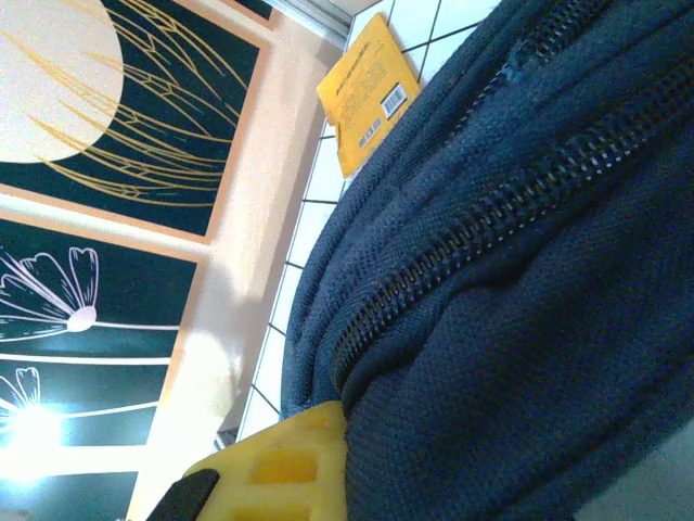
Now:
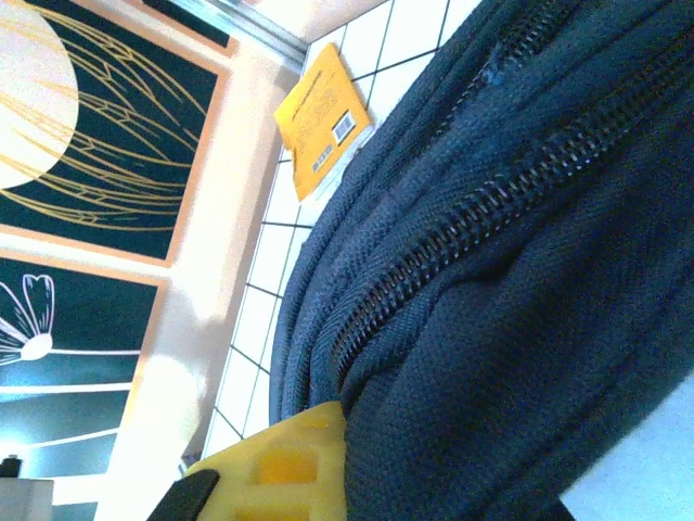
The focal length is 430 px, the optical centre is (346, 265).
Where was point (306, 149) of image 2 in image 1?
[352, 124]
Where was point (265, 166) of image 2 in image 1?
[305, 143]
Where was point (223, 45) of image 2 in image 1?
[266, 17]
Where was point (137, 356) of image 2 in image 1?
[176, 332]
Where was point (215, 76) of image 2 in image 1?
[257, 49]
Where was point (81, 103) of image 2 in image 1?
[126, 76]
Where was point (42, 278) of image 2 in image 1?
[87, 251]
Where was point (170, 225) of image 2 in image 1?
[210, 201]
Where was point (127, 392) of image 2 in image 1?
[166, 366]
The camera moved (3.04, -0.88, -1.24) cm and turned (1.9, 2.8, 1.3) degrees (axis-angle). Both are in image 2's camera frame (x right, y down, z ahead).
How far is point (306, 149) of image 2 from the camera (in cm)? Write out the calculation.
In image 1: (352, 124)
Lens distortion: small
Without the rotation = (352, 124) rotated by (-1.9, -2.8, -1.3) degrees = (328, 140)
Shift in x = 328 - 306 = 22 px
Pixels from centre = 328 - 346 = -18 px
Depth = (focal length * move right - pixels from centre * move ahead) / shift = (430 * 3.04 - (-18) * (-1.24)) / 22 = (1307.2 - 22.32) / 22 = 1284.88 / 22 = 58.4 cm
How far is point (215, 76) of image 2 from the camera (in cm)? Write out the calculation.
In image 1: (257, 49)
Lens distortion: small
Without the rotation = (257, 49) rotated by (-1.9, -2.8, -1.3) degrees = (232, 66)
Shift in x = 232 - 215 = 17 px
Pixels from centre = 232 - 346 = -114 px
Depth = (focal length * move right - pixels from centre * move ahead) / shift = (430 * 3.04 - (-114) * (-1.24)) / 17 = (1307.2 - 141.36) / 17 = 1165.84 / 17 = 68.6 cm
